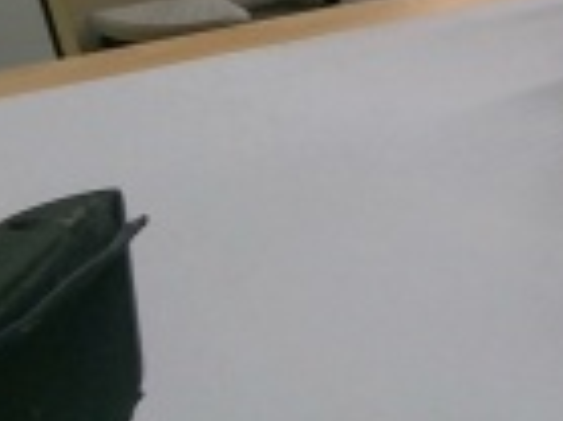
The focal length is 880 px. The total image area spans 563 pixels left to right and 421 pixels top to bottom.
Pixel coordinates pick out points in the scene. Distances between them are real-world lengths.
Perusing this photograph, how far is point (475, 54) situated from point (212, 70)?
132mm

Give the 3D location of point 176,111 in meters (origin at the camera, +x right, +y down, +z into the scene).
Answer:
(-0.046, -0.046, 0.419)

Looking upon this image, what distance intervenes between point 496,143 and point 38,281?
293 mm

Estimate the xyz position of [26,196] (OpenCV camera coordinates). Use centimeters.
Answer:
(-9.7, -0.6, 36.9)

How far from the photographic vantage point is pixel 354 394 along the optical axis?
0.245m

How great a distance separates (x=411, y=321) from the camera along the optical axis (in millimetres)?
267

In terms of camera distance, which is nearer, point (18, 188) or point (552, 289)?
point (552, 289)

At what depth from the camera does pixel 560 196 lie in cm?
30.9

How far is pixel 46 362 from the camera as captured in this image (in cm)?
7.8

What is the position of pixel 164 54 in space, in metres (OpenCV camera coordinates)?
(-0.066, -0.093, 0.538)

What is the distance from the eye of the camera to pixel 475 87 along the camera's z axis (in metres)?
0.397

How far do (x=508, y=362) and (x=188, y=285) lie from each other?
0.111 meters

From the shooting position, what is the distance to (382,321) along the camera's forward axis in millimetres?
269

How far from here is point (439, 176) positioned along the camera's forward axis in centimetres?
33.5

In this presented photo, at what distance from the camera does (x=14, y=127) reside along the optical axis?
42.8cm

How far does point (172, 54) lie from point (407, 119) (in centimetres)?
20.3

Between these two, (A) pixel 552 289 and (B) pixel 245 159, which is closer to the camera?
(A) pixel 552 289

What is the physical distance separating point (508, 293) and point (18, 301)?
216mm

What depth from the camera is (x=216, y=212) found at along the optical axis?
0.338 metres

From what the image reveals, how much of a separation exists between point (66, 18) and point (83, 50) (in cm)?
6.0
